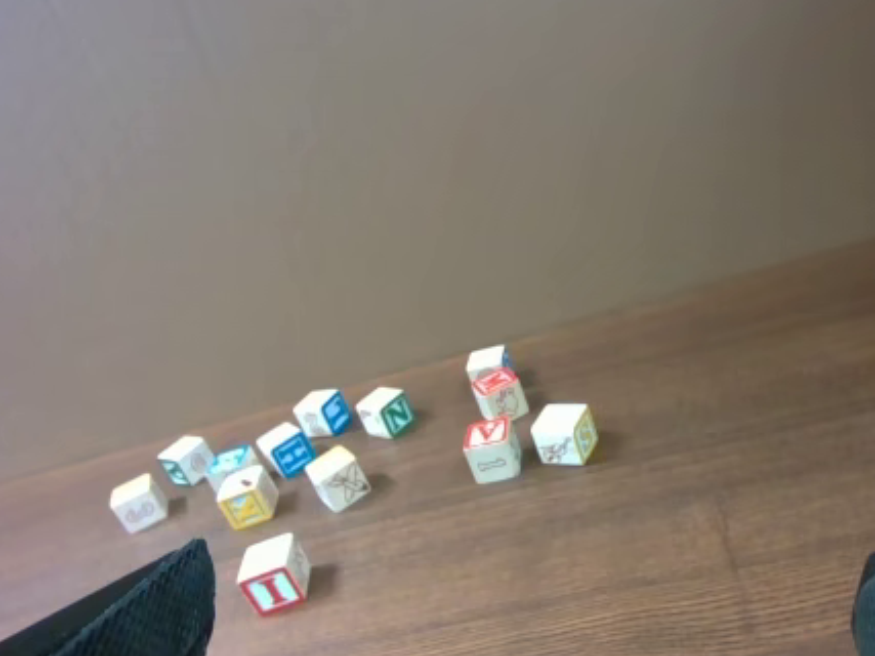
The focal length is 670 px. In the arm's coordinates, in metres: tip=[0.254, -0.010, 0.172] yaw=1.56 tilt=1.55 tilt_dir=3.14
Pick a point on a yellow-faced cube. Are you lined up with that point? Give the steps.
Yellow-faced cube: at (246, 495)
Going straight down, the gripper lands: below the picture
Error right in the picture ≈ -0.266 m
Error up in the picture ≈ 0.309 m
Picture right, in the arm's axes = (cos(yaw), sin(yaw)) = (cos(1.56), sin(1.56)) = (0.011, 1.000)
Picture up, in the arm's axes = (-sin(yaw), cos(yaw)) = (-1.000, 0.011)
Move = error right × picture right + error up × picture up = -0.266 × (0.011, 1.000) + 0.309 × (-1.000, 0.011) = (-0.312, -0.263) m
Target = tip + move = (0.254, -0.010) + (-0.312, -0.263) = (-0.058, -0.273) m
Distance to move = √((-0.312)² + (-0.263)²) = 0.408 m
Lined up (within 0.02 m)? 0.408 ≥ 0.02, so no
